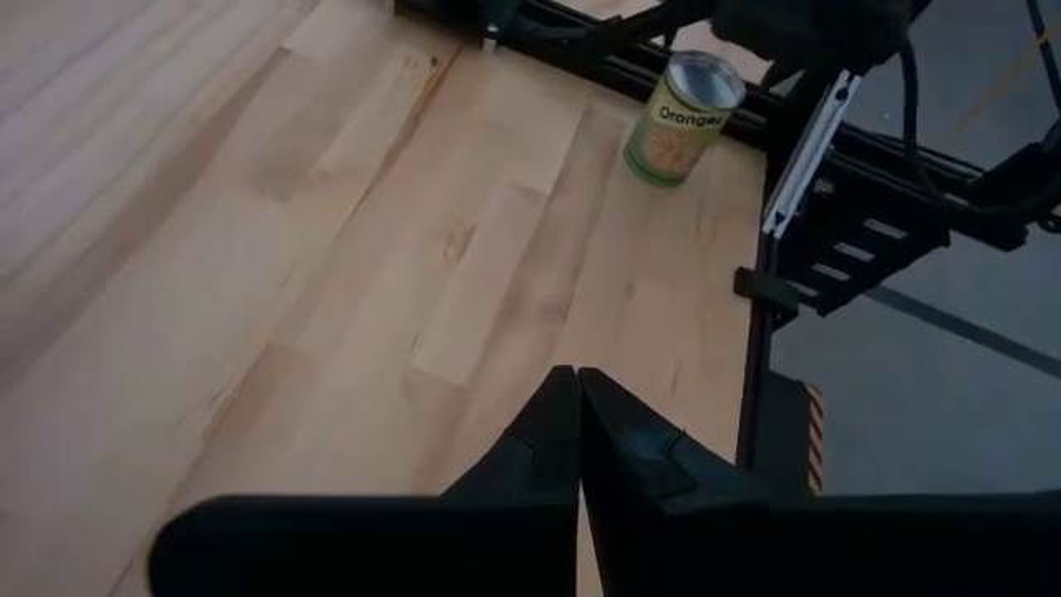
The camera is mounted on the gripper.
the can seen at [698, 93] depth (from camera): 17.0 inches.
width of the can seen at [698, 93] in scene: 2.5 inches.
